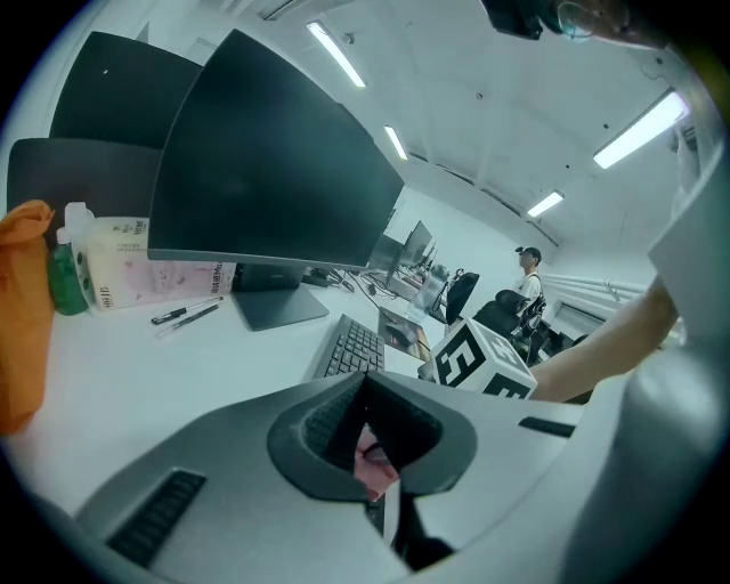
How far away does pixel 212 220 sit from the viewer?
0.19m

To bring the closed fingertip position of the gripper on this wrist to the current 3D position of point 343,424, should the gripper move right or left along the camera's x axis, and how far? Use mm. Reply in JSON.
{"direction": "left", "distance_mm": 19}

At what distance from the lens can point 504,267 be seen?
12.778 ft

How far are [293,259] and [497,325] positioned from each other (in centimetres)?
127.5

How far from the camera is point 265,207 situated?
0.24 meters

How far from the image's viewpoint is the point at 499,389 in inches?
3.85

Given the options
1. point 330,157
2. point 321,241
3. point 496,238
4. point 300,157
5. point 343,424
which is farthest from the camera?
point 496,238

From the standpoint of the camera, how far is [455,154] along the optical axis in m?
3.23

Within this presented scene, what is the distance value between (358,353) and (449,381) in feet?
0.80

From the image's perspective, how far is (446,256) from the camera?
14.497 feet

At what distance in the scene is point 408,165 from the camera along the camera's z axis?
4.45m

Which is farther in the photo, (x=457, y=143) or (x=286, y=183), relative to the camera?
(x=457, y=143)

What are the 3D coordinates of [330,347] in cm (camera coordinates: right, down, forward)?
(-6.6, 11.2, 32.3)

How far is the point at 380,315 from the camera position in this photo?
2.009 feet

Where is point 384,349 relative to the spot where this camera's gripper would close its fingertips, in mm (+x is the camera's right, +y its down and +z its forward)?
(46, 104, 329)

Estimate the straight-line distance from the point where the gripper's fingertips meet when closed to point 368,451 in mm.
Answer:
145

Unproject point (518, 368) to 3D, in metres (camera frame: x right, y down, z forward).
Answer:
(0.123, 0.063, 0.104)

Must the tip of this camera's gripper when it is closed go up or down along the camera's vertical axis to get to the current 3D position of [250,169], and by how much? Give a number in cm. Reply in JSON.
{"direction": "up", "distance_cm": 22.6}

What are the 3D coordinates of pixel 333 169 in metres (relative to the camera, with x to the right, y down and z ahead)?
(-0.059, -0.234, 0.294)

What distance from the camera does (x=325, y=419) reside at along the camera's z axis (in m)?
0.07

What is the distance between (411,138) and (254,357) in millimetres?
5383

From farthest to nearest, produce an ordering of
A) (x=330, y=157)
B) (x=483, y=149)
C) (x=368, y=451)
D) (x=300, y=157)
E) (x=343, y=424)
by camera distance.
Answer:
1. (x=483, y=149)
2. (x=330, y=157)
3. (x=300, y=157)
4. (x=368, y=451)
5. (x=343, y=424)

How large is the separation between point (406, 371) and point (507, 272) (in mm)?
5159

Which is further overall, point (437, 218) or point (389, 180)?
point (437, 218)

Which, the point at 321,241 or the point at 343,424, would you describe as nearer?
the point at 343,424

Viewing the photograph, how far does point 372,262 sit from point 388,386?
107.1 cm

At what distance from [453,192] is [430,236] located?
12.403 feet
